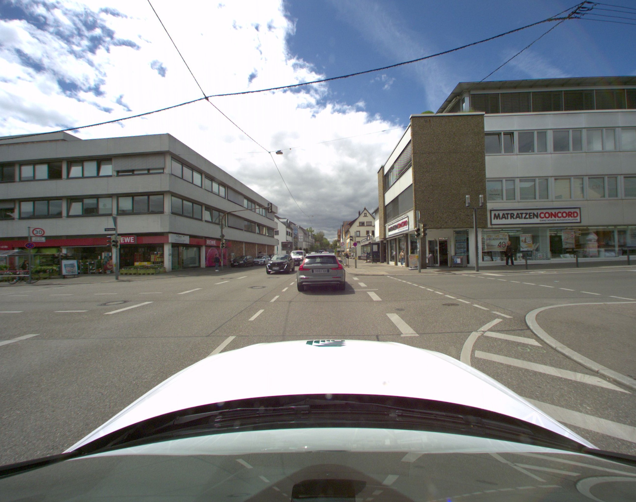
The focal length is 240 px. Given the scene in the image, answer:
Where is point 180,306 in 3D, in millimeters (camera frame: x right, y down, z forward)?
(-4162, 1635, 6985)

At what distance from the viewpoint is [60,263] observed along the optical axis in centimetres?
1915

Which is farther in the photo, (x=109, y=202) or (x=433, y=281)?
(x=109, y=202)

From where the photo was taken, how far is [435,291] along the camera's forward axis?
26.5 ft

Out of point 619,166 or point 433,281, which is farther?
point 619,166

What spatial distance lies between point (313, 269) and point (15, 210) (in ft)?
130

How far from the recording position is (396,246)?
2381 centimetres

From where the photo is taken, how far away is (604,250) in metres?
17.0

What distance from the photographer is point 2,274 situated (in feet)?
58.4

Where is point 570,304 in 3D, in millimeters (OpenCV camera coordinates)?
(5998, 1302, 5751)

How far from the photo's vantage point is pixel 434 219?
1663cm

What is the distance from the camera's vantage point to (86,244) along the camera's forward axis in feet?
72.7

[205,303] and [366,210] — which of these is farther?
[366,210]

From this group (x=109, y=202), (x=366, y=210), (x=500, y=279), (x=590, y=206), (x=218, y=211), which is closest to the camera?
(x=500, y=279)

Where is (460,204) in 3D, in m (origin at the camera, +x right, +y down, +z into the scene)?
(9.65, -3.13, 16.61)

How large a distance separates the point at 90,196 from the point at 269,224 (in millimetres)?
28319

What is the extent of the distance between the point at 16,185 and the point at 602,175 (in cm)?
4940

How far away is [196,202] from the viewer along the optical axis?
25.9 meters

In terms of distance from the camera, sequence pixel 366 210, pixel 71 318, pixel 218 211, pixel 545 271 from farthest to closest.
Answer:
pixel 366 210 → pixel 218 211 → pixel 545 271 → pixel 71 318

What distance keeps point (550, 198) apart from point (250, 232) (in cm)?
3654

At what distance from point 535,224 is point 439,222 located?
6772 millimetres

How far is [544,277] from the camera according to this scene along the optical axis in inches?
422

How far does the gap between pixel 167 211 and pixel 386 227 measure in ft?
70.6
